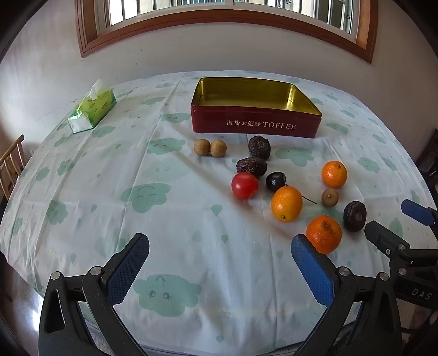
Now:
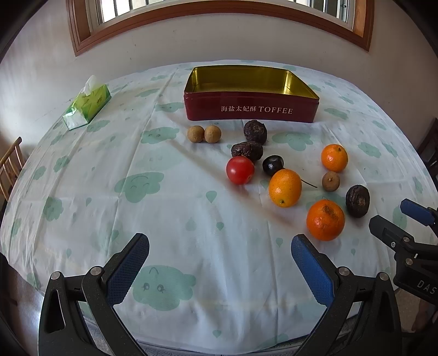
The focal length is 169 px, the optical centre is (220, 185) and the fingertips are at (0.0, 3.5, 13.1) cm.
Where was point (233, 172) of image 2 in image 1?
[238, 187]
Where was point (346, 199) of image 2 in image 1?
[343, 214]
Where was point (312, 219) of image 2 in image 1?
[311, 234]
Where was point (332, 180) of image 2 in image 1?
[331, 196]
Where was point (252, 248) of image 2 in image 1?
[255, 259]
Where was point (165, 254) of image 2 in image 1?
[172, 264]
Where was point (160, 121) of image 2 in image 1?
[166, 132]
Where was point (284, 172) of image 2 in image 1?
[286, 189]
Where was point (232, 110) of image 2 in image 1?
[237, 124]
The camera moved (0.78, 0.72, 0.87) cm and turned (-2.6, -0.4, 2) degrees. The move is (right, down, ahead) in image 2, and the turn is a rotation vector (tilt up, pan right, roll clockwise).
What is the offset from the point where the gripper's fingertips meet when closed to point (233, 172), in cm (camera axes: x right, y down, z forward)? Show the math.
In image 1: (238, 187)
Lens distortion: small
Without the rotation = (238, 187) rotated by (2.6, 0.4, -2) degrees = (239, 179)
Shift in y = 179 - 172 = 7 px, too small to triangulate
Depth by eye ~ 17.6 cm
Right of the camera = (x - centre x) * depth / focal length = (233 - 220) * 17.6 / 169 = 1.4 cm
Down from the camera = (y - centre y) * depth / focal length = (172 - 185) * 17.6 / 169 = -1.4 cm
Offset = (right, down, depth) - fingertips = (1.4, -1.4, 17.6) - (0.0, 3.5, 13.1) = (1.4, -4.9, 4.5) cm
Between the fingers? no
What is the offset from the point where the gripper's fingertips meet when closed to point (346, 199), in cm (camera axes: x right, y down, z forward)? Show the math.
In image 1: (343, 214)
Lens distortion: too large to triangulate
Depth by eye ~ 16.3 cm
Right of the camera ~ 15.4 cm
Down from the camera ~ 1.7 cm
Offset = (right, down, depth) - fingertips = (15.4, 1.7, 16.3) - (0.0, 3.5, 13.1) = (15.4, -1.8, 3.2) cm
Between the fingers? no
